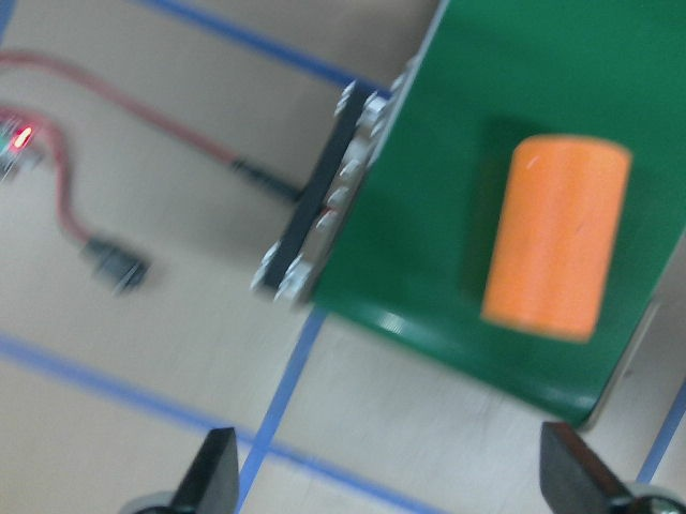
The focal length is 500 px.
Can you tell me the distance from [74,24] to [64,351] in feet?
0.647

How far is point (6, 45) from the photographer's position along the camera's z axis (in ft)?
0.959

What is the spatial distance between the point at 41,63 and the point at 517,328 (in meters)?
0.307

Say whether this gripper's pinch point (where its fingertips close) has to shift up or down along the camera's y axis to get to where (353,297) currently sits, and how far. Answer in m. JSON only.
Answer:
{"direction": "up", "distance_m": 0.039}

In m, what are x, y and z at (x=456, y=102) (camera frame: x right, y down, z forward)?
(0.051, -0.073, 0.232)

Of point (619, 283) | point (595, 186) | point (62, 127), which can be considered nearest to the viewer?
point (595, 186)

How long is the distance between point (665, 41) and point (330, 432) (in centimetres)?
27.7

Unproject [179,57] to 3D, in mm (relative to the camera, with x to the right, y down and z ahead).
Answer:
(-99, -120, 296)

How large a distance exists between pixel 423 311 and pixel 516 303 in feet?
0.137

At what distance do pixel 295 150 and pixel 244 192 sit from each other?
40mm

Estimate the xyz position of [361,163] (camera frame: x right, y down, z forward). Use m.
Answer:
(0.008, -0.047, 0.244)

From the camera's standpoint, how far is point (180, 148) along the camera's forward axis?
299 millimetres

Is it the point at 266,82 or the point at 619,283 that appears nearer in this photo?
the point at 619,283

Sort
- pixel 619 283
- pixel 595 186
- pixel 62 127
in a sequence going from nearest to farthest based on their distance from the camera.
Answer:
pixel 595 186, pixel 619 283, pixel 62 127

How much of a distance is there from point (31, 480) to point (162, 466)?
0.083m

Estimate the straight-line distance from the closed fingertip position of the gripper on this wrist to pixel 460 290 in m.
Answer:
0.097

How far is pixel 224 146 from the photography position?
30.0 cm

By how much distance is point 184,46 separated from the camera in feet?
0.969

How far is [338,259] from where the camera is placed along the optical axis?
23.5 centimetres

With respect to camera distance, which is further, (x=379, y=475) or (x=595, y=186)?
(x=379, y=475)

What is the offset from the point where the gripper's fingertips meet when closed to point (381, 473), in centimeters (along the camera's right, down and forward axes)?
(1.0, 7.9, 15.6)

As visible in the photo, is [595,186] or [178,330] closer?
[595,186]

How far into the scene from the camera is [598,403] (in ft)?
0.784

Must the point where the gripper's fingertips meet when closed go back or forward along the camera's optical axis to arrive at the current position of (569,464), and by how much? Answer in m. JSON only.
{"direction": "back", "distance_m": 0.035}

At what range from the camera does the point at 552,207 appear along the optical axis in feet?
0.713

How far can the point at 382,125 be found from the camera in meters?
0.241

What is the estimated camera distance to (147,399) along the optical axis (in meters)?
0.309
